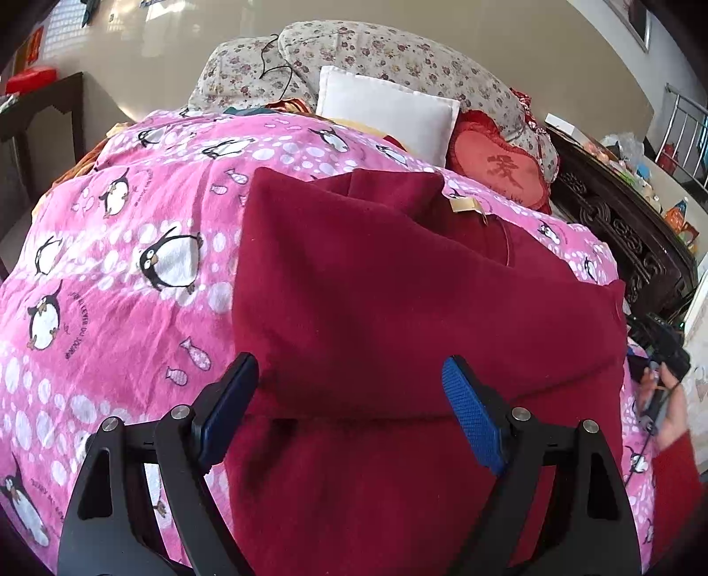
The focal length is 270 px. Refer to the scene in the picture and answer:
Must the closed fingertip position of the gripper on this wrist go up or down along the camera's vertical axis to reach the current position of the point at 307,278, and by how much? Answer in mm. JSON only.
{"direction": "up", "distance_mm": 41}

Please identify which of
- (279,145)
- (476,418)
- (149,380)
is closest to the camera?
(476,418)

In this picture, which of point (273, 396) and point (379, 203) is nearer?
point (273, 396)

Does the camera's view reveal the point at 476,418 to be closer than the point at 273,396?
Yes

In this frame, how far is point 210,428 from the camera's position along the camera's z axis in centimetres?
6.6

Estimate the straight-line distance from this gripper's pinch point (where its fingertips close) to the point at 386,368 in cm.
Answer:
2.7

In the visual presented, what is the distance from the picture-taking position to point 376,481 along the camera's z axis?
12.0 centimetres

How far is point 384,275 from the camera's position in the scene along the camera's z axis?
0.159m

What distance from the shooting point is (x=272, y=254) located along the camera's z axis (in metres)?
0.144

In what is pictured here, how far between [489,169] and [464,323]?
0.723 meters

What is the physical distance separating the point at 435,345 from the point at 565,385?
138mm

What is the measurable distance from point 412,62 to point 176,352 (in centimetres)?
91.9

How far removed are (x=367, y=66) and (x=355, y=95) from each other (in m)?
0.149

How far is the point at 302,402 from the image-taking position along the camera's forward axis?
0.424ft

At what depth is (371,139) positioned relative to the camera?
0.378m

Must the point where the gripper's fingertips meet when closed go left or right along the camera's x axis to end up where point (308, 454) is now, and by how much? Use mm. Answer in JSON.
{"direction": "left", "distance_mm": 21}

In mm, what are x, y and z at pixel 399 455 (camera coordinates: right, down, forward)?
(28, 93, 132)

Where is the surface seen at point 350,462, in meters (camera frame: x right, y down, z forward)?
(0.000, 0.092, 0.125)

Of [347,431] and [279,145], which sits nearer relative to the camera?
[347,431]

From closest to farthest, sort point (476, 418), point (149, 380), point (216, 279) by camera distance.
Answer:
1. point (476, 418)
2. point (149, 380)
3. point (216, 279)

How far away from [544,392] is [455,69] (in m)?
0.930

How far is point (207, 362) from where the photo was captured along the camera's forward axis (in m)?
0.143

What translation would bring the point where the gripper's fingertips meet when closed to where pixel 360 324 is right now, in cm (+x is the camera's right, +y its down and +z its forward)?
(0.6, -1.6, 1.9)

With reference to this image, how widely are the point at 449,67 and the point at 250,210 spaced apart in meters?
0.893

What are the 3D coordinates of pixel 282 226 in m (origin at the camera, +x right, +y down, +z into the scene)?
(-0.038, -0.036, 0.149)

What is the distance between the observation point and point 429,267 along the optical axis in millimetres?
166

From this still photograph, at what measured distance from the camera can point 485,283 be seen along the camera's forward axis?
17.7 centimetres
